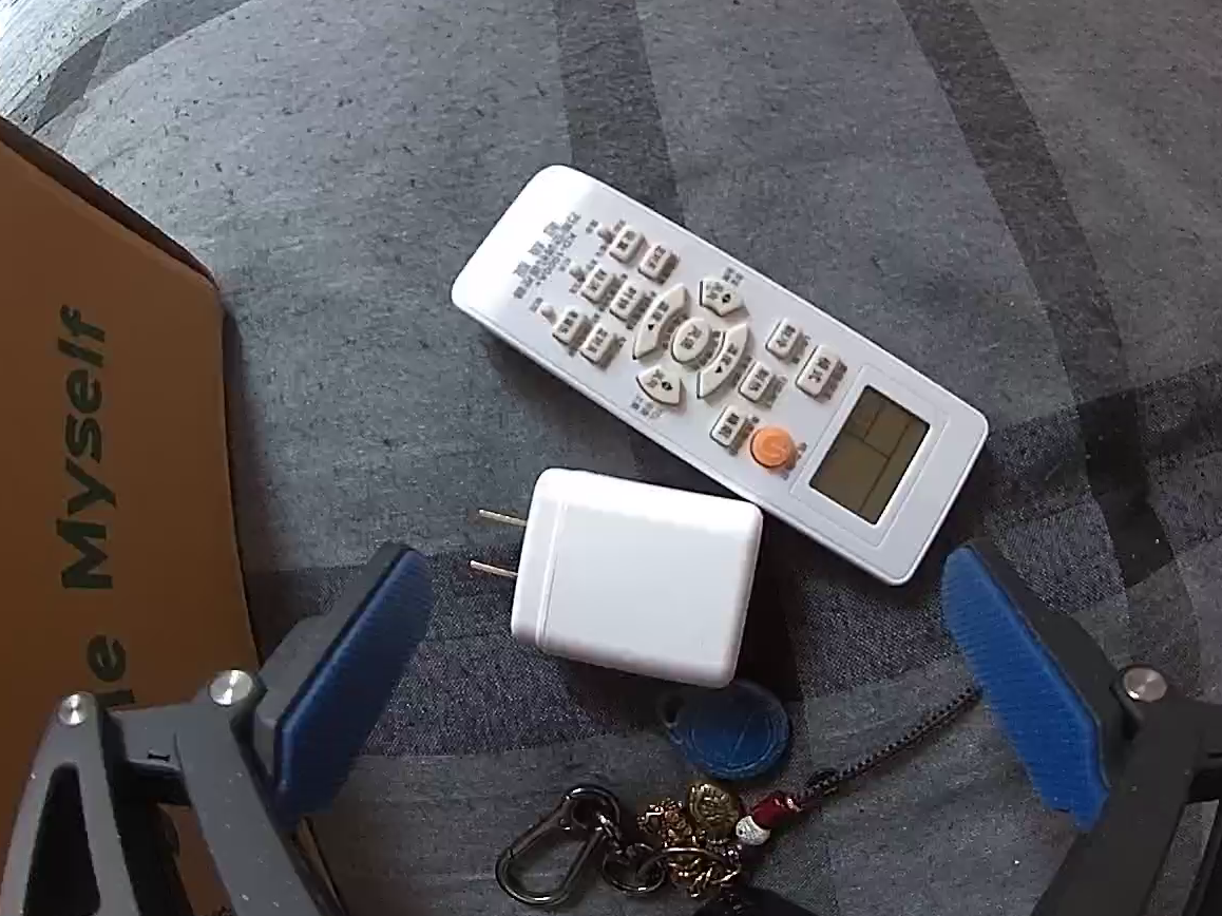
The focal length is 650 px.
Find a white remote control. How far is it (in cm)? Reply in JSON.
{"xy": [689, 343], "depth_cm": 14.9}
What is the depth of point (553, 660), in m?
0.146
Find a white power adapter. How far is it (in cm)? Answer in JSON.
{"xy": [636, 577], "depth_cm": 13.0}
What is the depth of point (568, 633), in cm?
12.8
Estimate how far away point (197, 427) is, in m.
0.143
